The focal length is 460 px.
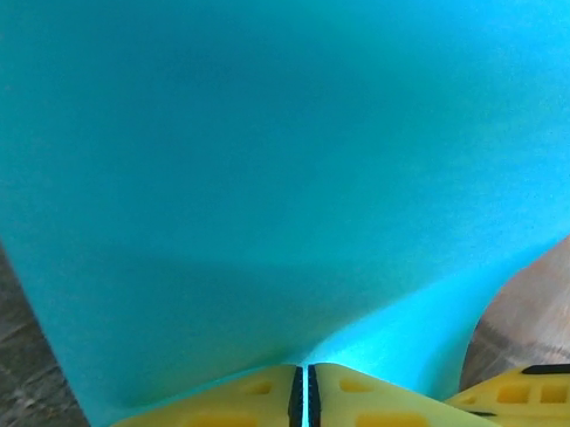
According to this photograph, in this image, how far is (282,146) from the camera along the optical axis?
0.08 meters

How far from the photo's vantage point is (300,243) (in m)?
0.09

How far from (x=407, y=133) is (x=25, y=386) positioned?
79mm

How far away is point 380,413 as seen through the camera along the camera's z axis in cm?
7.0

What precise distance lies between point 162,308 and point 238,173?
1.02 inches

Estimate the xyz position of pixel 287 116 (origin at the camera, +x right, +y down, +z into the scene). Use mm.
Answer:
(0, -16, 74)

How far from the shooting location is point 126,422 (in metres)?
0.07

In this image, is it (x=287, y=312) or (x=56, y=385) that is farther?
(x=287, y=312)

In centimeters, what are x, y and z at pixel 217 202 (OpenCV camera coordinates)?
(-1.1, -0.2, 7.4)

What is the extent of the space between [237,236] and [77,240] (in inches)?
0.99

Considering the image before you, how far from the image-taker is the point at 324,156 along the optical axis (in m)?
0.08

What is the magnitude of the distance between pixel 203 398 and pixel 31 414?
0.085 ft

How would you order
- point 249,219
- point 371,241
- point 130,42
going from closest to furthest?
point 130,42
point 249,219
point 371,241

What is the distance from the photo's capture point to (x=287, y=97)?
0.07 meters

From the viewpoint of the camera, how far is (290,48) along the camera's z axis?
7.0 centimetres

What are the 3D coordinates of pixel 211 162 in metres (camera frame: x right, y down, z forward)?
(-0.011, -0.008, 0.071)

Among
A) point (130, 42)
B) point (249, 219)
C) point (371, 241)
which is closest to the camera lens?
point (130, 42)

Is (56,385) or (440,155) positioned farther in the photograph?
(440,155)

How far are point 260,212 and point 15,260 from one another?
37 mm

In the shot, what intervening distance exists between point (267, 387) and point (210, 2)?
61mm

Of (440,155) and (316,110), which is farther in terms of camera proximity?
(440,155)

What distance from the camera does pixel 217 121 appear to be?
68mm

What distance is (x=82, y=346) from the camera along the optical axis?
0.07 m
